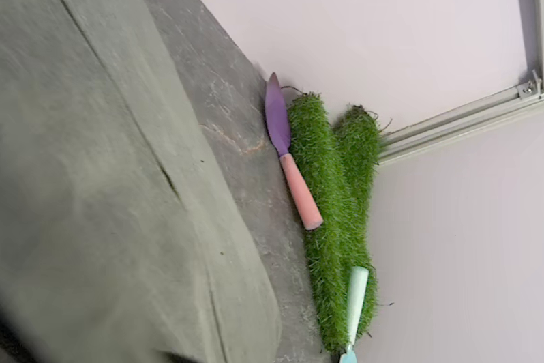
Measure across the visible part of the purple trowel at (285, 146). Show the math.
Physical span ~ 19.1 cm
Opposite edges: (266, 86), (312, 229)
Apparent span = sqrt((312 - 266)**2 + (229 - 86)**2) = 150 px
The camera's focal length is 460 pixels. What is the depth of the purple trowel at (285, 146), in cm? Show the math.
Depth = focal length * physical span / apparent span = 460 * 19.1 / 150 = 58.6 cm
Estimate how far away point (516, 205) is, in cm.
73.2
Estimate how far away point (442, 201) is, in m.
0.78
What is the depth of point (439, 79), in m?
0.73
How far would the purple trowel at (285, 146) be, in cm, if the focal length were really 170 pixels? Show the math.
Depth = focal length * physical span / apparent span = 170 * 19.1 / 150 = 21.6 cm
